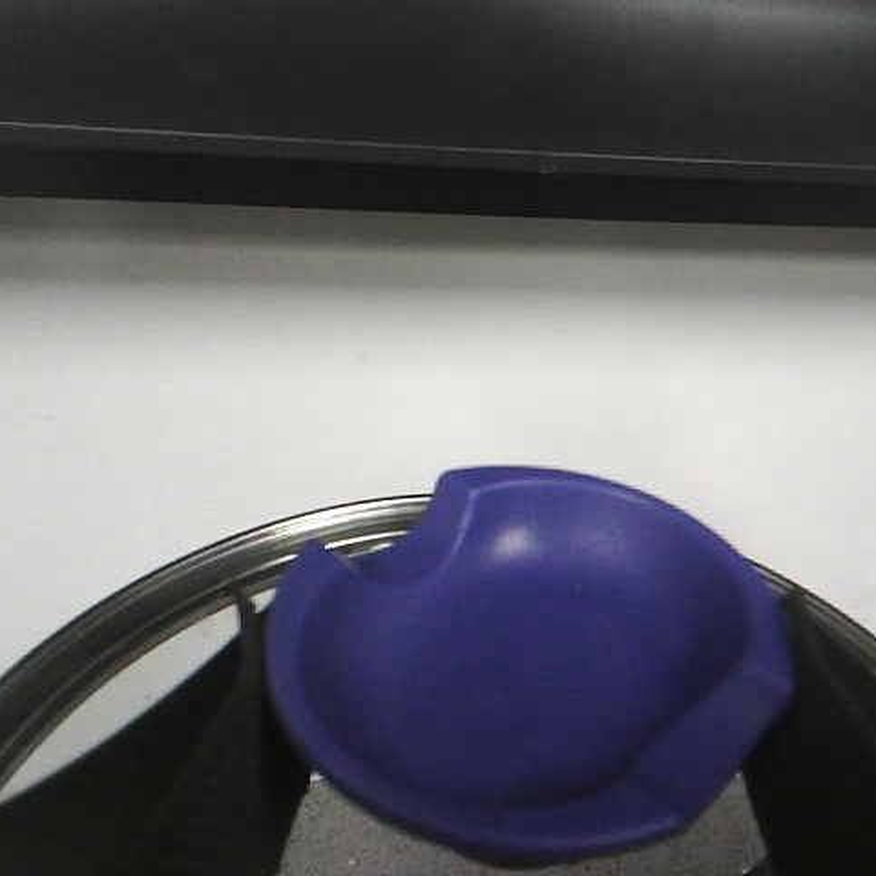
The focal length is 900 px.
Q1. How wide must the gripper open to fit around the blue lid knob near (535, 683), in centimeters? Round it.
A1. 6 centimeters

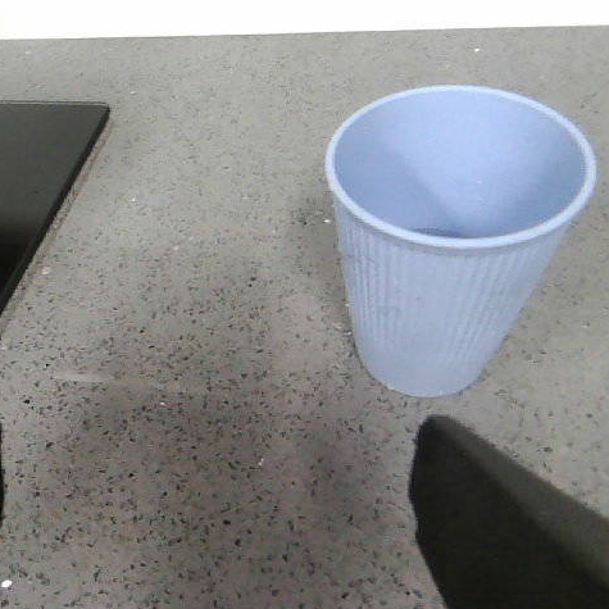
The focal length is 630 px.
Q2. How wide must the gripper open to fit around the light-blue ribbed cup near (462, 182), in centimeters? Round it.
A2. 8 centimeters

